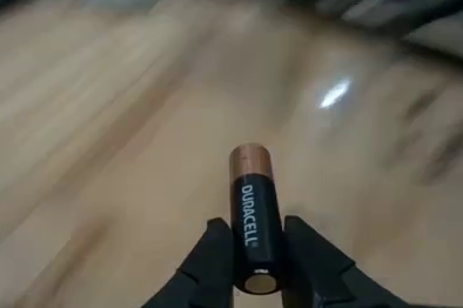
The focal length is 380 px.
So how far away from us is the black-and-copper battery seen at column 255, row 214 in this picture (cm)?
10 cm
